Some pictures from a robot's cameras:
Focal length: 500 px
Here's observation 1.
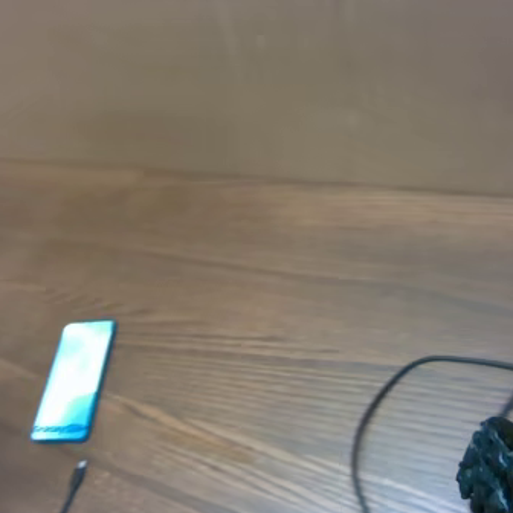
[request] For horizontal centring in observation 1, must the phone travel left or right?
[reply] Right.
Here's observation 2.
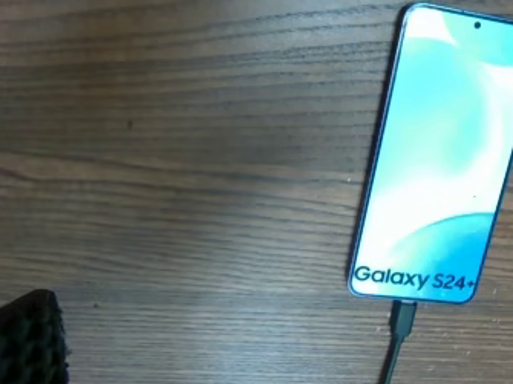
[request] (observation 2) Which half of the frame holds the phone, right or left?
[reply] Right.
